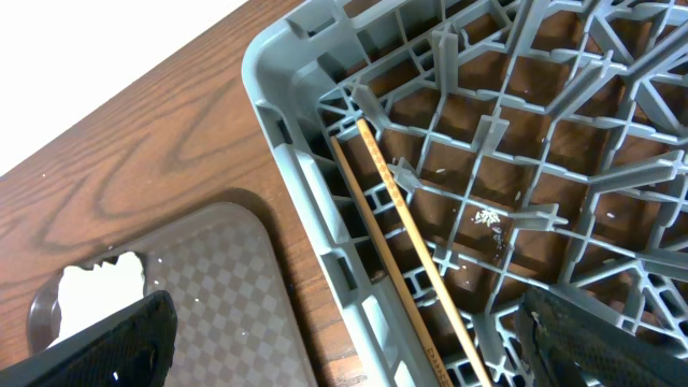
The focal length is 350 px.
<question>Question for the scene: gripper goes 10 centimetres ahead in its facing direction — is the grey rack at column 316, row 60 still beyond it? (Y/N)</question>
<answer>Y.</answer>
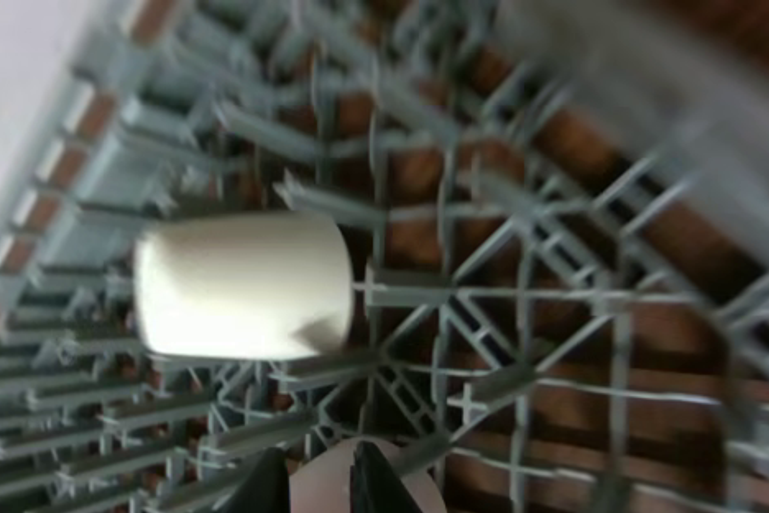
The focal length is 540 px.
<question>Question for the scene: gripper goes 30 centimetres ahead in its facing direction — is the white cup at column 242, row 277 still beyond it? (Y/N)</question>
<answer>N.</answer>
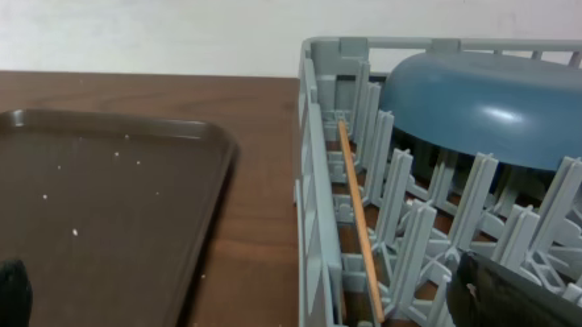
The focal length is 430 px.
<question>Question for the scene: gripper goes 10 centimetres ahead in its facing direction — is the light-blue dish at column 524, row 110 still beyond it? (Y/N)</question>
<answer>Y.</answer>
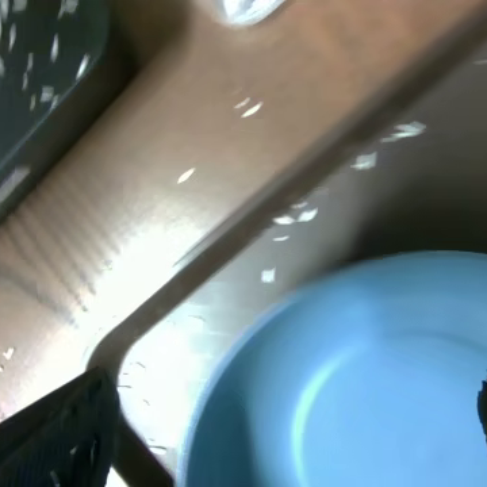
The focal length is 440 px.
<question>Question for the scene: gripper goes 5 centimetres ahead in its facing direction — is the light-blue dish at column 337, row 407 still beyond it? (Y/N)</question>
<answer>Y.</answer>
